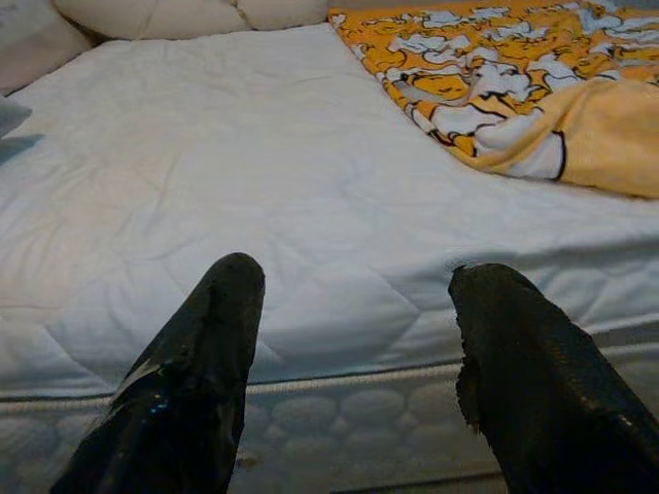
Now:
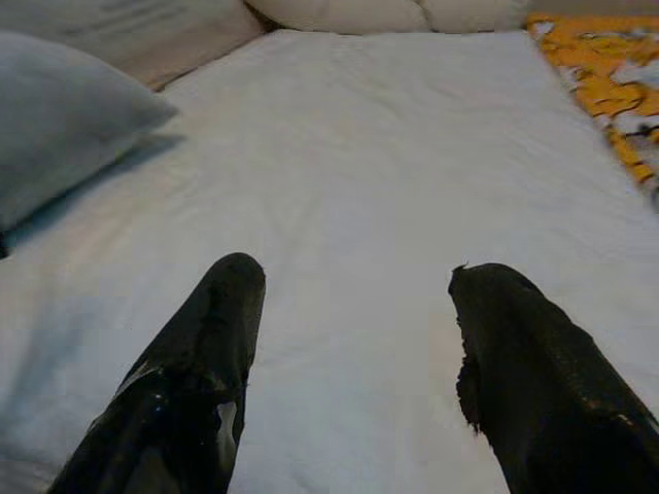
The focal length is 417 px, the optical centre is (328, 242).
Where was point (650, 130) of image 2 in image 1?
[407, 76]
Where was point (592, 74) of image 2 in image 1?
[374, 47]
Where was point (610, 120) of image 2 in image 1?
[384, 75]
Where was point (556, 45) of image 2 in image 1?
[349, 31]
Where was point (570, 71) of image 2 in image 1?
[359, 47]
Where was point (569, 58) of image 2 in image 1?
[358, 38]
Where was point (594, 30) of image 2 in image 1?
[376, 17]
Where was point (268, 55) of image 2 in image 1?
[104, 64]
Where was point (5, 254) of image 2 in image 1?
out of view
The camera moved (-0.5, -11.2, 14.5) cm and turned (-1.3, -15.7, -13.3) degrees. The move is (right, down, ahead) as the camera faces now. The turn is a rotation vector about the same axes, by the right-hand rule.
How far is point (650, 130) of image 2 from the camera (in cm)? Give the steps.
In image 1: (407, 76)
Lens distortion: small
Corrected for the turn = (407, 76) rotated by (1.3, 15.7, 13.3) degrees = (579, 85)
Disparity in x = 579 - 650 = -71 px
Pixels from centre = 579 - 328 = 251 px
Depth = (focal length · move right - pixels from centre · move ahead) / disparity = (417 · (-0.5) - 251 · 14.5) / (-71) = (-208.5 - 3639.5) / (-71) = -3848 / (-71) = 54.2 cm
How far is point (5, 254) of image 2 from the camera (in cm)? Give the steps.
In image 1: out of view, so can't triangulate
Depth ≈ 40.2 cm
